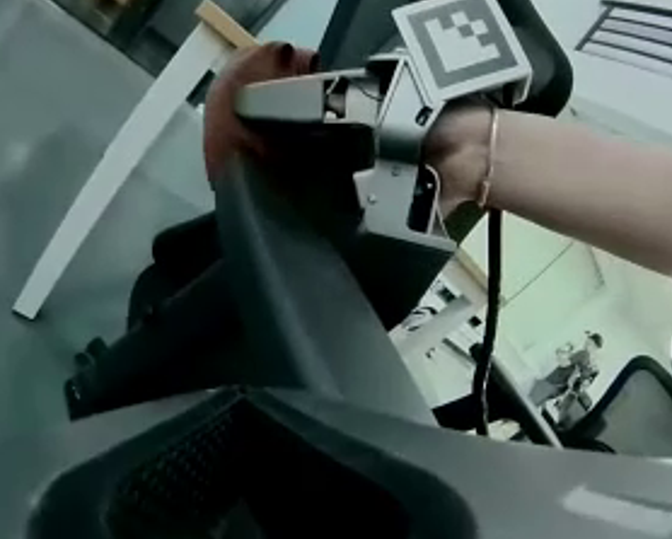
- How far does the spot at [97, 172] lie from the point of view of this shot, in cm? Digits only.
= 50.0
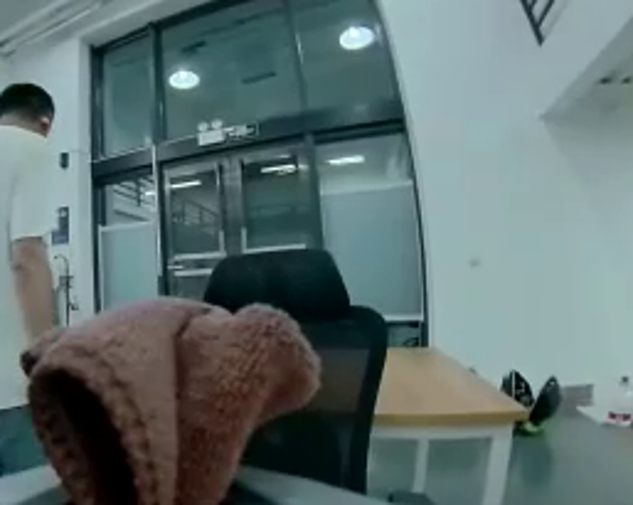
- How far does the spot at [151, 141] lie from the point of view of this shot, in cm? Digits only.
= 387.9
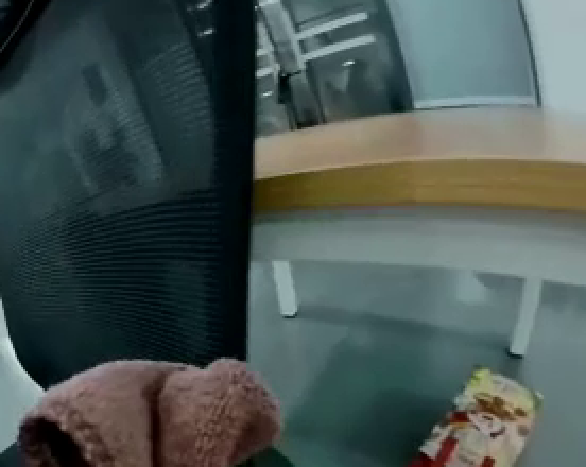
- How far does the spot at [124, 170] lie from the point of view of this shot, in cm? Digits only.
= 21.6
